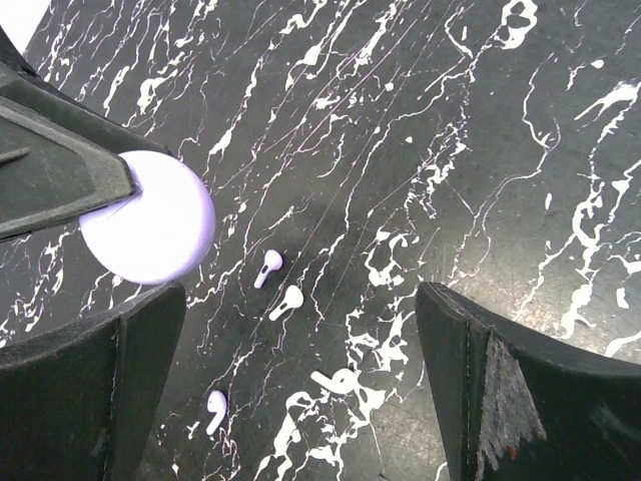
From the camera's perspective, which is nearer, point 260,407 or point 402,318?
point 402,318

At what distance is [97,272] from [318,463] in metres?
0.279

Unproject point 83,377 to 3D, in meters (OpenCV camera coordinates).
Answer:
(-0.051, 0.028, 0.083)

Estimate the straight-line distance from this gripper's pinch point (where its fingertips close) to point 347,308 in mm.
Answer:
140

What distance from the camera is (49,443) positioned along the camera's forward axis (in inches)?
2.86

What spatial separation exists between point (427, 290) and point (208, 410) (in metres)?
0.246

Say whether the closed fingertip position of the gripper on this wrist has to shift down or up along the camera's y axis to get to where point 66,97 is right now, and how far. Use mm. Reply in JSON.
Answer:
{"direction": "up", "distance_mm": 77}

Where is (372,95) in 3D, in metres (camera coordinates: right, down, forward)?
(0.040, -0.117, 0.309)

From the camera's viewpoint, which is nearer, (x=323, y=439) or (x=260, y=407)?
(x=323, y=439)

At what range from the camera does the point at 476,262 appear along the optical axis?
0.841 ft

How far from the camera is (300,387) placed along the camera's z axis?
11.27 inches

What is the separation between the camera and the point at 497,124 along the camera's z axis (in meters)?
0.268

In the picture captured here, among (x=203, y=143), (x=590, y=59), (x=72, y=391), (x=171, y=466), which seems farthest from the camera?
(x=203, y=143)

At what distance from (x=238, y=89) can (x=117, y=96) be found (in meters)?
0.162

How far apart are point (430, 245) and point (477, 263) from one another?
33 millimetres

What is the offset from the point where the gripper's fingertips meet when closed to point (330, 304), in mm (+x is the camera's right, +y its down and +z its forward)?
(15, 27, 140)

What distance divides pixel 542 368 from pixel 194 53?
0.422m

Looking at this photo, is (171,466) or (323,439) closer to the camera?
(323,439)

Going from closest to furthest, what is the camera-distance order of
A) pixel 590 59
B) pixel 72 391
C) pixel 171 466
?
pixel 72 391
pixel 590 59
pixel 171 466

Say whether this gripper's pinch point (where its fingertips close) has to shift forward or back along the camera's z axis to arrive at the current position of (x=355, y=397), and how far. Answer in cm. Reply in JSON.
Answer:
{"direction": "forward", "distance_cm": 12.1}

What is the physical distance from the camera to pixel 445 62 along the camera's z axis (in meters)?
0.290

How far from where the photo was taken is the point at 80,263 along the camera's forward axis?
1.316 feet

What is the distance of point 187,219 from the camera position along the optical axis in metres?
0.138

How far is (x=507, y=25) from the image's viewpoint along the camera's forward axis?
10.93 inches

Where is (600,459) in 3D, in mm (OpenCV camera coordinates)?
(43, 33, 60)

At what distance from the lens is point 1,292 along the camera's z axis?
443 mm

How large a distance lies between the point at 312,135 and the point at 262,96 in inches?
2.67
